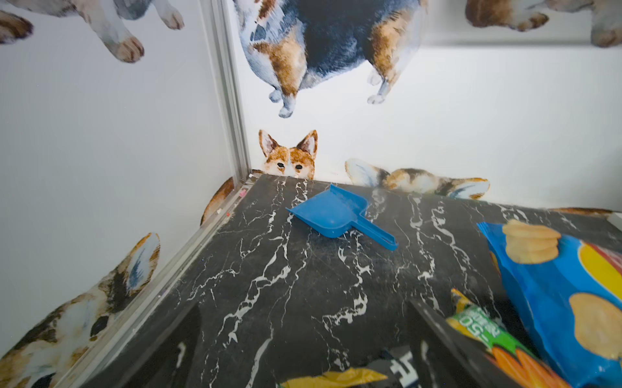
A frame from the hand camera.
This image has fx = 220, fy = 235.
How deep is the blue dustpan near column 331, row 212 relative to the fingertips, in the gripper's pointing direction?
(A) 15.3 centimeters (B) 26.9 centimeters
B
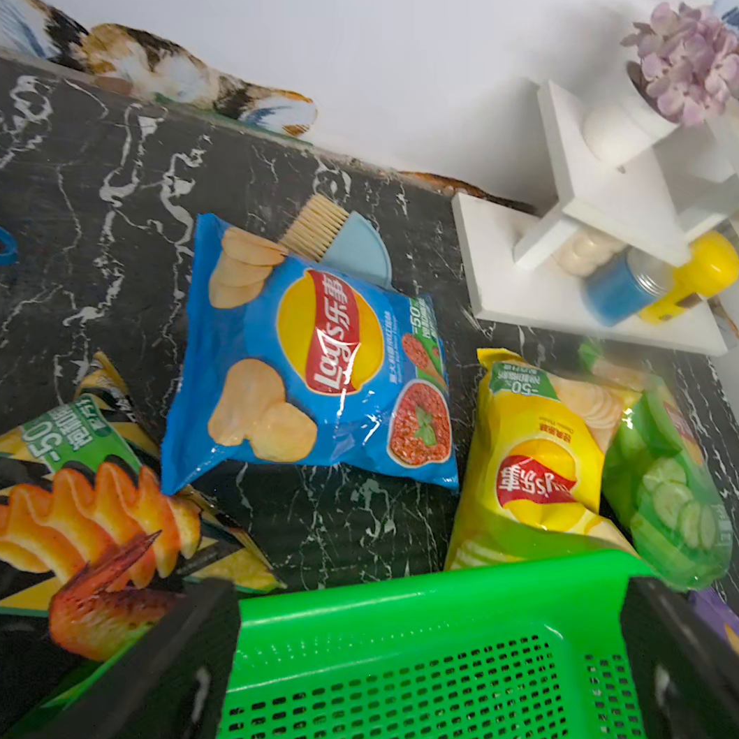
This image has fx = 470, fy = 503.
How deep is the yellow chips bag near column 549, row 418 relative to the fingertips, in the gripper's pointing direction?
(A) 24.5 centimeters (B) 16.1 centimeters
A
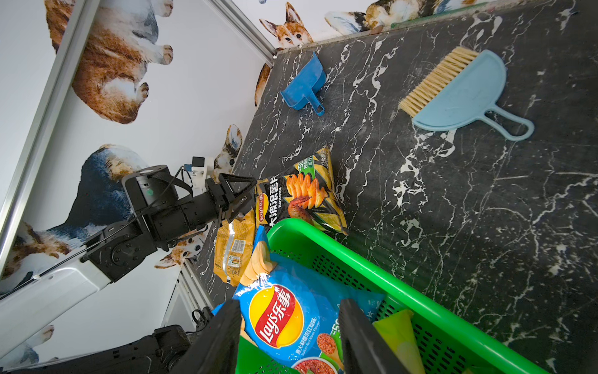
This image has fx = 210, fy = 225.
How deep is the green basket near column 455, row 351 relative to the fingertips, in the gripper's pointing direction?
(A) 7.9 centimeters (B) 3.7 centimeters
A
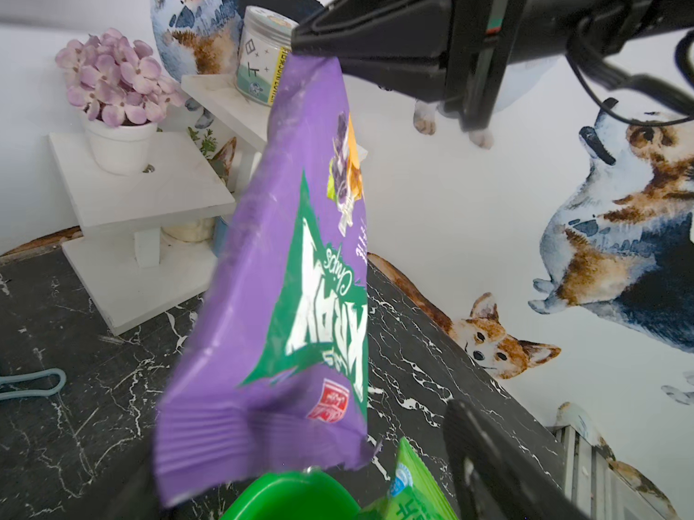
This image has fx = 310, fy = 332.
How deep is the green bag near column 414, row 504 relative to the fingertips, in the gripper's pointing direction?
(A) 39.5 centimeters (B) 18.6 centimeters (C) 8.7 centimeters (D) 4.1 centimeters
D
